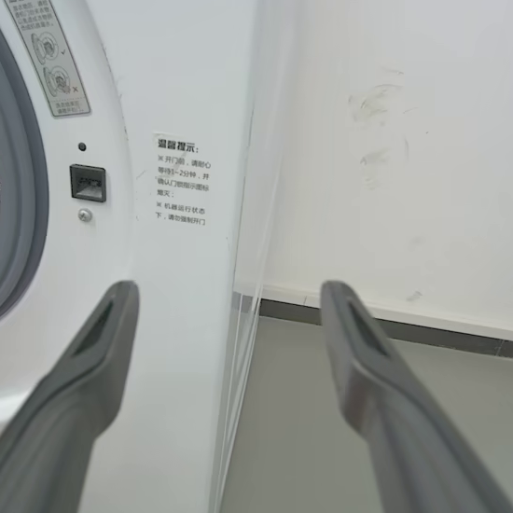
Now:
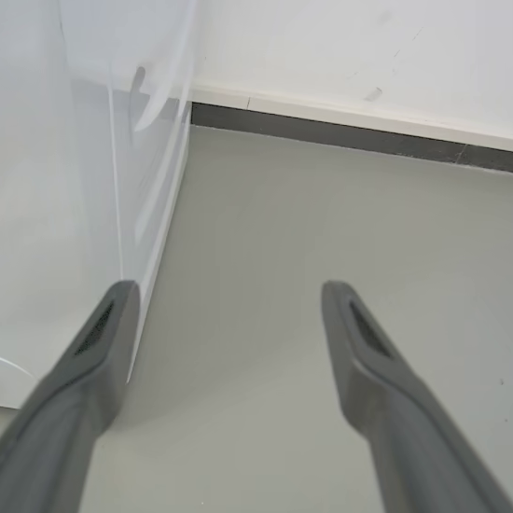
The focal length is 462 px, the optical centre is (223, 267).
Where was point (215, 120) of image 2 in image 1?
[279, 313]
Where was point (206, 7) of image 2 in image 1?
[275, 231]
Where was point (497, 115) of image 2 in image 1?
out of view
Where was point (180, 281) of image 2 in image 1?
[252, 465]
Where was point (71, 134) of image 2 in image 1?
[222, 392]
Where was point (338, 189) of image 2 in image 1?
hidden
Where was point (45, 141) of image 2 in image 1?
[207, 398]
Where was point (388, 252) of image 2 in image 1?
hidden
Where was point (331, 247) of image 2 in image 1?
hidden
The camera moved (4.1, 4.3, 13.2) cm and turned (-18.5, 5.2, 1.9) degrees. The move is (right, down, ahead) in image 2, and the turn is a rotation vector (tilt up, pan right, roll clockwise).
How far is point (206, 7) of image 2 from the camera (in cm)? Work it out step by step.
Same point in image 1: (275, 231)
Lens distortion: small
Corrected for the turn = (275, 231) rotated by (18.5, -5.2, -1.9) degrees = (231, 71)
Shift in y = 71 - 7 = 64 px
Pixels from centre = 71 - 267 = -196 px
Depth = (focal length * move down - pixels from centre * move ahead) / shift = (462 * 4.3 - (-196) * 13.2) / 64 = (1986.6 - (-2587.2)) / 64 = 4573.8 / 64 = 71.5 cm
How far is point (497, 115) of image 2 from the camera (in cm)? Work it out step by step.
Same point in image 1: out of view, so can't triangulate
Depth: about 78.1 cm
